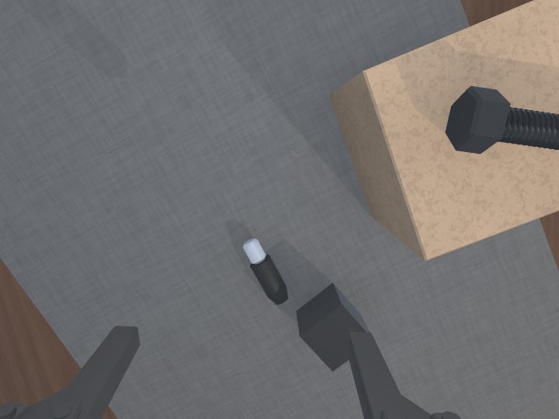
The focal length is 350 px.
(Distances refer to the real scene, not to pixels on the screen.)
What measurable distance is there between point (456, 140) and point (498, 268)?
0.147m

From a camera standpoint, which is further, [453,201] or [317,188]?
[317,188]

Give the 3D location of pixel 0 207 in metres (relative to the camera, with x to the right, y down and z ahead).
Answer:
(-0.168, -0.001, 0.212)

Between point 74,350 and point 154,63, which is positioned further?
point 74,350

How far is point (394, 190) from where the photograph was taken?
0.477 ft

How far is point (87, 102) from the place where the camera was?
7.87 inches

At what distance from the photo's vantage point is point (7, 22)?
0.190 meters

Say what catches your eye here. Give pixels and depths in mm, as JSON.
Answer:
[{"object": "cube", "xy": [329, 325], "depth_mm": 199}, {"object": "bolt", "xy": [491, 119], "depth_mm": 111}, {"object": "plug", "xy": [266, 272], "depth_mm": 209}, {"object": "box", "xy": [418, 147], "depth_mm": 131}]

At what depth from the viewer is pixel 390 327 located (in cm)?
23.4

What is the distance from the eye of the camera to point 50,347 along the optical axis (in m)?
0.232

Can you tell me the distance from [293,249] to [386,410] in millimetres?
129

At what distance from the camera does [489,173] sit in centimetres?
13.3

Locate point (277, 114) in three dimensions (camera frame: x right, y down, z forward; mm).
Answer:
(-1, -55, 204)

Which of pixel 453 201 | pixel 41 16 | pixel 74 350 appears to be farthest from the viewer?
pixel 74 350

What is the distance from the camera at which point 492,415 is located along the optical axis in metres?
0.250

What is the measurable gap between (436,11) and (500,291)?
17.7cm

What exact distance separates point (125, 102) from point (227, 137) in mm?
60

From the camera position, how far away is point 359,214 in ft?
0.712
